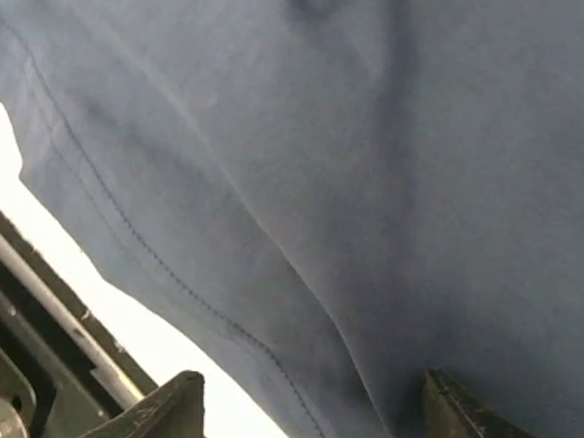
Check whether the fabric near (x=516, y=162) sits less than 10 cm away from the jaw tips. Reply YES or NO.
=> YES
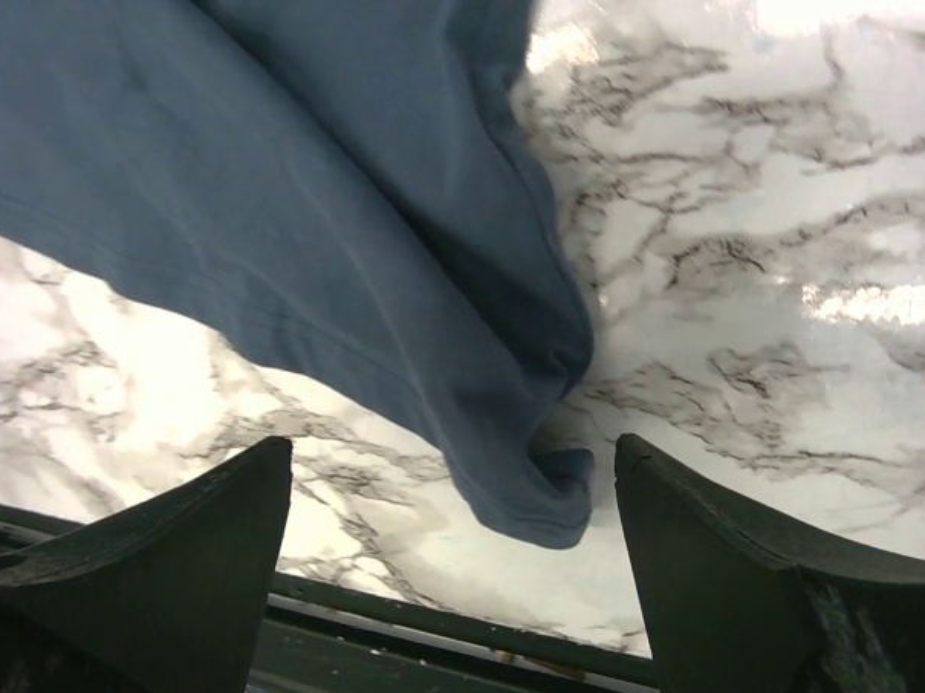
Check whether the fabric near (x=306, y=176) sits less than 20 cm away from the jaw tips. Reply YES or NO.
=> YES
